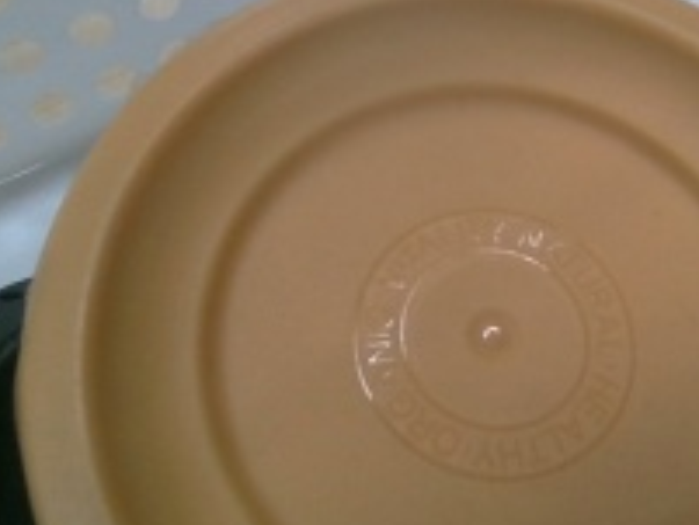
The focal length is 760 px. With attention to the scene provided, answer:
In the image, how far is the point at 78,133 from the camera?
0.530 feet

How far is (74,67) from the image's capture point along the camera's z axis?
148 millimetres

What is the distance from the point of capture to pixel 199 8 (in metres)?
0.151

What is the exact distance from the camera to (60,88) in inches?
5.92

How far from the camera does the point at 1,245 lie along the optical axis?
158 mm
